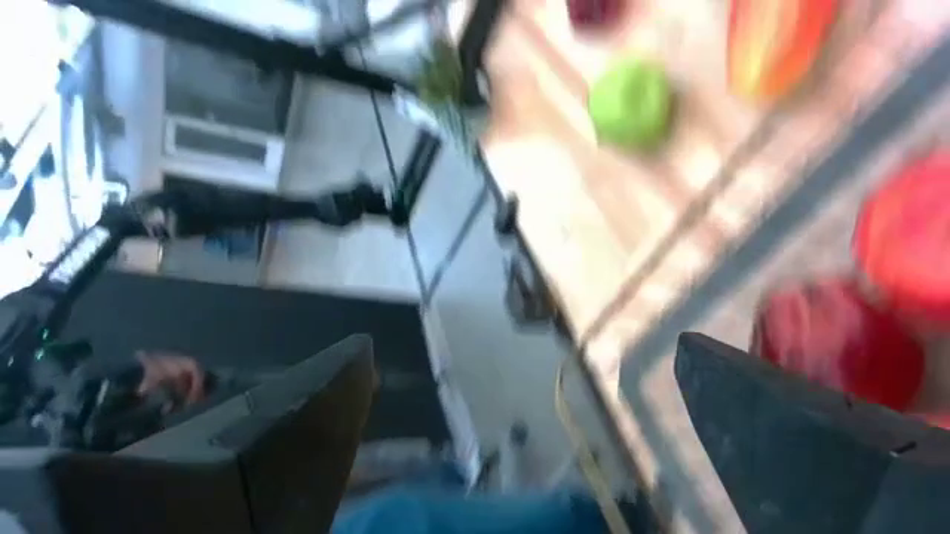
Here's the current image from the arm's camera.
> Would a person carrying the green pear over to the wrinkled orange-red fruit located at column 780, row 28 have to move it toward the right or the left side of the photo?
Right.
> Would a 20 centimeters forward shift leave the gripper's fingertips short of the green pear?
Yes.
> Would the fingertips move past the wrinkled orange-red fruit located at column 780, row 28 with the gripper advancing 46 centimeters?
Yes.
